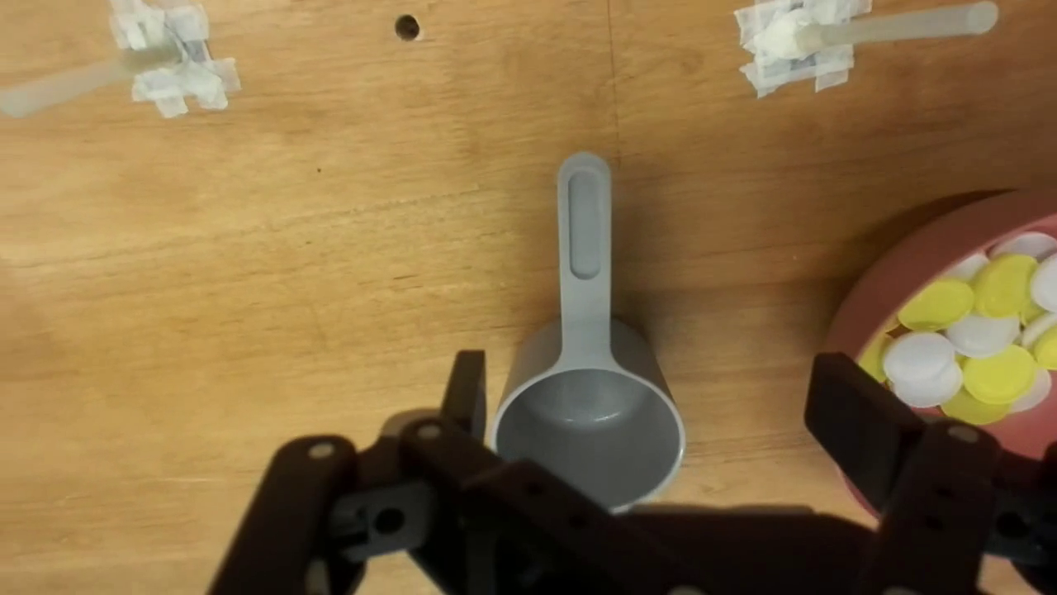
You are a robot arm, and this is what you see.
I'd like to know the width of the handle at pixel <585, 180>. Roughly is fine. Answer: 19 millimeters.
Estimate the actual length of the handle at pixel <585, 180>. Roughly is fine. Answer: 81 millimeters.
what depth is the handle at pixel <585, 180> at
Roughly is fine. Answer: 216 millimeters.
